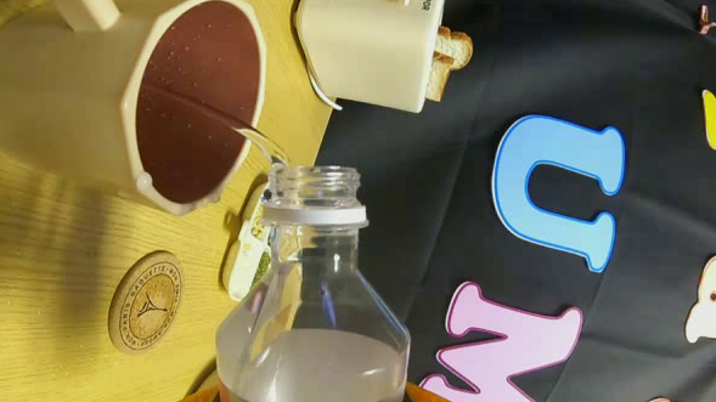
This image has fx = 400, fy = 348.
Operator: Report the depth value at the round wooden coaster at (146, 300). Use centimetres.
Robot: 22.7 centimeters.
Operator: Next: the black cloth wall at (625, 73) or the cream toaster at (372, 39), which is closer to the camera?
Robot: The cream toaster.
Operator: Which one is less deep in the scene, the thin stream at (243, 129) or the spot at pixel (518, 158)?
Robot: The thin stream at (243, 129).
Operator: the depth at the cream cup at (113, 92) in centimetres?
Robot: 7.2 centimeters.
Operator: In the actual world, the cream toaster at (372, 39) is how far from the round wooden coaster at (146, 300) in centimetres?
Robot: 36.6 centimeters.
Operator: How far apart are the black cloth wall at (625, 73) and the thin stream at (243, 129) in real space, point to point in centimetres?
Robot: 100.1 centimeters.
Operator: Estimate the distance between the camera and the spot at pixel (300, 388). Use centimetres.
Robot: 9.2 centimeters.
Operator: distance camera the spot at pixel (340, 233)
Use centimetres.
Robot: 11.0 centimeters.
